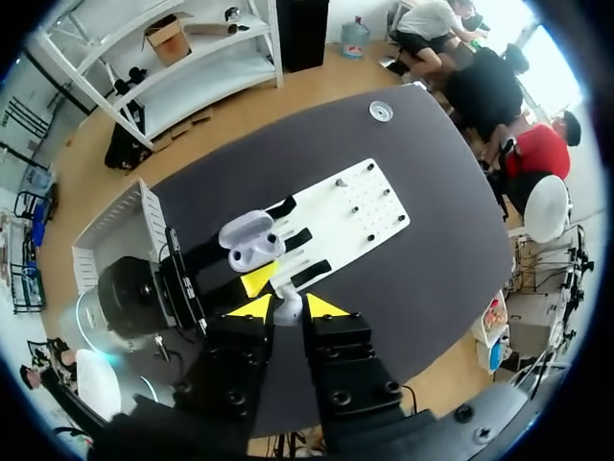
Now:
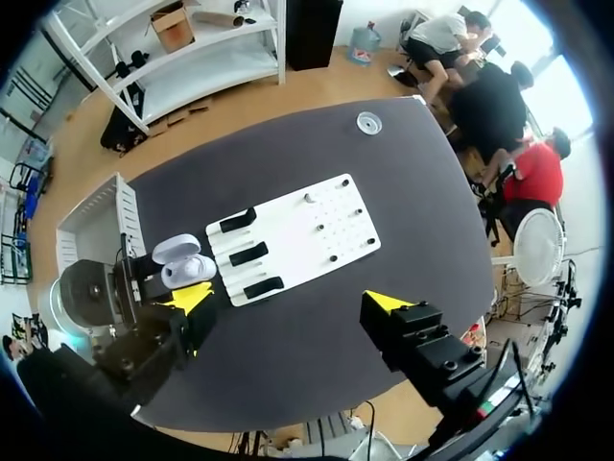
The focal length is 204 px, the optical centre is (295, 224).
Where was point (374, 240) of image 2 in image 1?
[404, 217]
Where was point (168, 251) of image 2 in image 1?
[237, 231]
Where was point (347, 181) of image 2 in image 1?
[372, 164]
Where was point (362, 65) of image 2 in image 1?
[355, 60]
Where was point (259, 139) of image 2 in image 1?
[283, 134]
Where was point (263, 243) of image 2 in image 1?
[306, 229]
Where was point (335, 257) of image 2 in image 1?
[372, 236]
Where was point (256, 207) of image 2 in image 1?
[294, 196]
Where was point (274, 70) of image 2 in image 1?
[272, 74]
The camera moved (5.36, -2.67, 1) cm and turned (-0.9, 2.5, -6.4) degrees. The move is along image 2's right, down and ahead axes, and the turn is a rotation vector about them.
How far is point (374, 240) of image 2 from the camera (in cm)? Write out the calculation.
Same point in image 1: (404, 217)
Lens distortion: too large to triangulate
Depth ~ 36.1 cm
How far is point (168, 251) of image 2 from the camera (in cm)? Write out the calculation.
Same point in image 1: (237, 231)
Lens distortion: too large to triangulate
Depth ~ 14.6 cm
